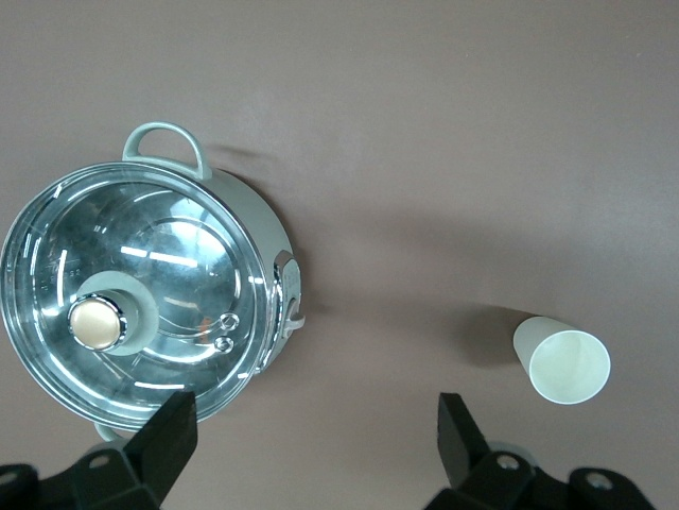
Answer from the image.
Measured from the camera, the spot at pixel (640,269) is 46 cm away.
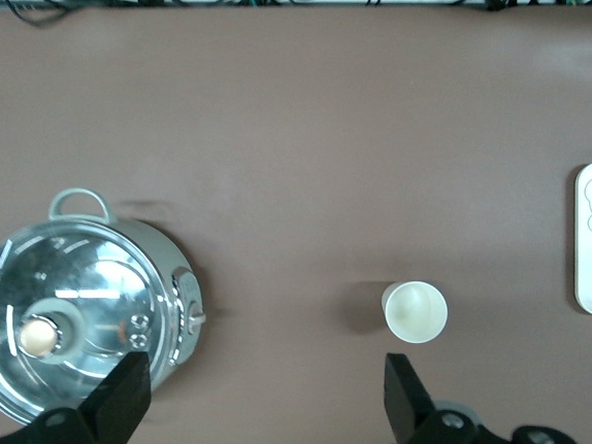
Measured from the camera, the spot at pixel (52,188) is 59 cm away.
